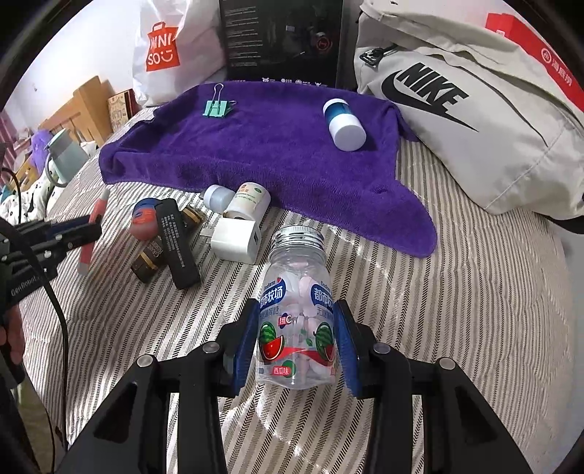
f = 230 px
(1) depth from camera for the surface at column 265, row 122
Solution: approximately 0.259 m
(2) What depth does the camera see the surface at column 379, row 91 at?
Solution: approximately 0.242 m
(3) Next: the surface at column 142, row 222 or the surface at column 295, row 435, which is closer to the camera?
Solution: the surface at column 295, row 435
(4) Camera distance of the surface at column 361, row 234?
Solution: approximately 0.173 m
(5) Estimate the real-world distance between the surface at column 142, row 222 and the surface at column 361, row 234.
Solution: approximately 0.190 m
